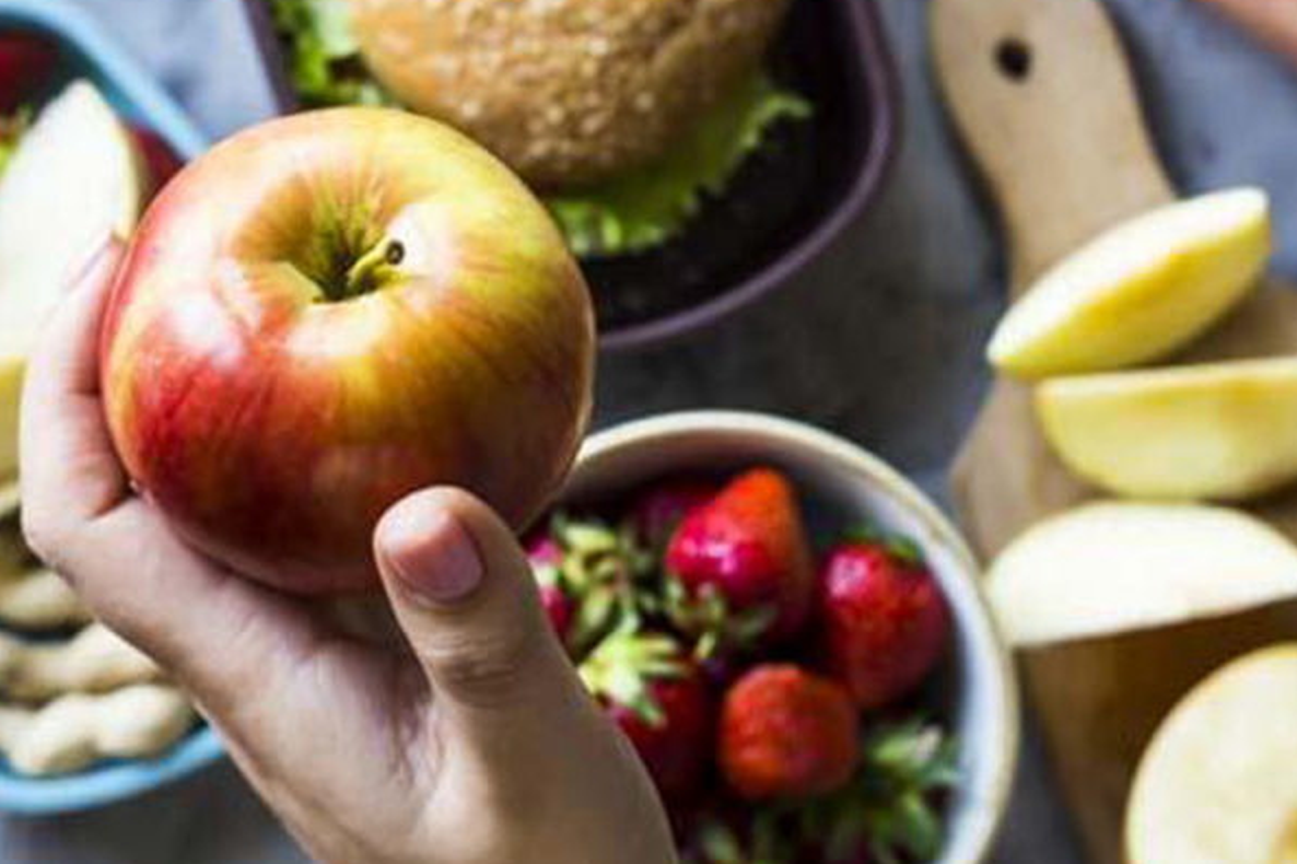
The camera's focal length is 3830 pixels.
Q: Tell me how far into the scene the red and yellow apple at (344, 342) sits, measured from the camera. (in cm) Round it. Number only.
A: 60
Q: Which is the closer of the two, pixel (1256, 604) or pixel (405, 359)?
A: pixel (405, 359)
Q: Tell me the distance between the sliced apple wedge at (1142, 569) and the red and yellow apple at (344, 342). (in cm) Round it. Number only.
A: 26
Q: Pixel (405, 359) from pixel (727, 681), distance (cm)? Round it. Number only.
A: 20
